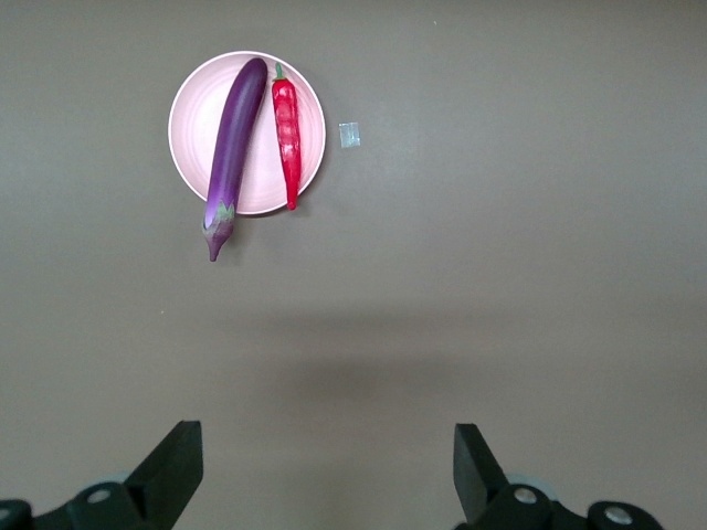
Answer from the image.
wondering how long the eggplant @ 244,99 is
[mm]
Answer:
Around 238 mm.
